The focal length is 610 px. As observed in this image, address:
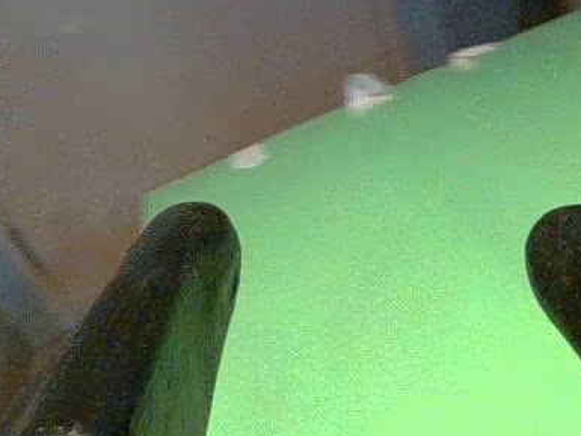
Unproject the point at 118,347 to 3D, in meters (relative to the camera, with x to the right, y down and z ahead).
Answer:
(-0.018, 0.014, 0.067)

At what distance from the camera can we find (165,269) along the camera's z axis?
0.270 ft

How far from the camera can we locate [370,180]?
527 millimetres

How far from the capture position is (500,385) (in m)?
0.31

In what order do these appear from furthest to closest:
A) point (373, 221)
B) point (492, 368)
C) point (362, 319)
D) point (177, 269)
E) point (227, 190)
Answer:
point (227, 190) > point (373, 221) > point (362, 319) > point (492, 368) > point (177, 269)

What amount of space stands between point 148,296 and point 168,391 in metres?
0.01

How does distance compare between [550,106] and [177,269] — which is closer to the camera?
[177,269]

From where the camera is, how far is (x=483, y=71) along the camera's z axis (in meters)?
0.62

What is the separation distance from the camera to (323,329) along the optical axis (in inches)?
15.59

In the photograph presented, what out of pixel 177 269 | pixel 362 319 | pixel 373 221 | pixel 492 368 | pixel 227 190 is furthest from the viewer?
pixel 227 190

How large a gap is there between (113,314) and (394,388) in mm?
289

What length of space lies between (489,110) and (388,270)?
22.1cm

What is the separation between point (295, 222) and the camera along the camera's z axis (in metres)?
0.52

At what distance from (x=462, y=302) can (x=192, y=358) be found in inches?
12.35

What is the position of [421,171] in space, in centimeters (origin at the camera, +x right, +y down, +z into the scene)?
(11.1, -4.0, 50.7)

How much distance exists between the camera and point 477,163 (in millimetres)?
486

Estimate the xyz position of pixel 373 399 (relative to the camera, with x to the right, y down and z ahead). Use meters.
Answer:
(0.046, 0.100, 0.338)

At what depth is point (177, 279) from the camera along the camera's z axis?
0.08m

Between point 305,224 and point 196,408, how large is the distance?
0.43 meters

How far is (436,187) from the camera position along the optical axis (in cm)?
48.0

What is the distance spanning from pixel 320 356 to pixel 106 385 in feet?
1.06

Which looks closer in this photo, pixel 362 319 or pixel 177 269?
pixel 177 269

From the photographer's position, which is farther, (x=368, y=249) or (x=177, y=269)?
(x=368, y=249)
